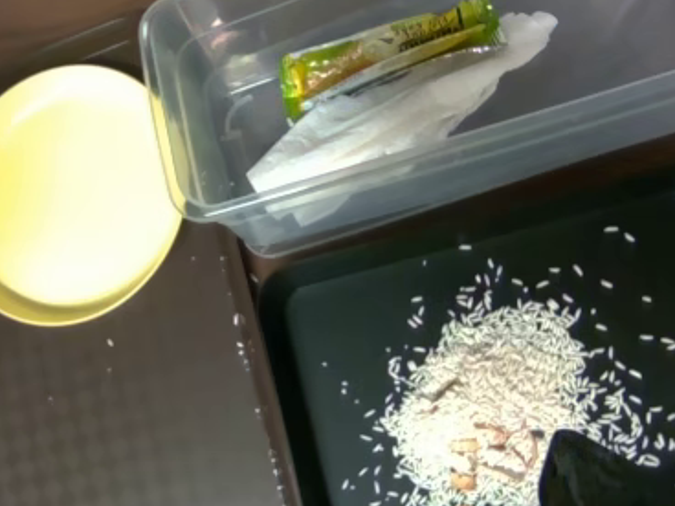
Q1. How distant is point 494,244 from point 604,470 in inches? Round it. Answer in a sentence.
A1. The actual distance between point 604,470 and point 494,244 is close to 12 inches.

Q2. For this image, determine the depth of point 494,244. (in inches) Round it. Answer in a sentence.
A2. The z-distance from the camera to point 494,244 is 15 inches.

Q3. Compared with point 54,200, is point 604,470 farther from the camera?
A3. No

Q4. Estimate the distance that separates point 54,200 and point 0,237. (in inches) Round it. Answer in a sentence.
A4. As the crow flies, point 54,200 to point 0,237 is 2 inches.

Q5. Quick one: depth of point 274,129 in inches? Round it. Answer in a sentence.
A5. In this image, the depth of point 274,129 is roughly 16 inches.

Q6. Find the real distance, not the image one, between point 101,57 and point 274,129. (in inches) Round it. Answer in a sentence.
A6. The 3D distance between point 101,57 and point 274,129 comes to 6 inches.

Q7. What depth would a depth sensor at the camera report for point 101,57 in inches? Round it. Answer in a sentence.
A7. Point 101,57 lies at roughly 17 inches from the camera.

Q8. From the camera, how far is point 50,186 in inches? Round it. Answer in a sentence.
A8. The distance from the camera to point 50,186 comes out to 16 inches.

